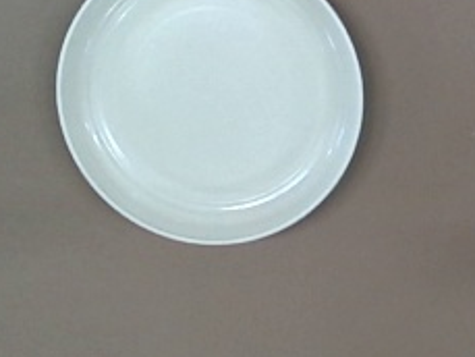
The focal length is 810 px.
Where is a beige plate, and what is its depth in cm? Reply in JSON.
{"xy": [210, 92], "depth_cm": 54.3}
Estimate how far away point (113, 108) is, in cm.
54.5
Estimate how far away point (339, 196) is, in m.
0.563
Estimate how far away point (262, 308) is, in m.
0.585
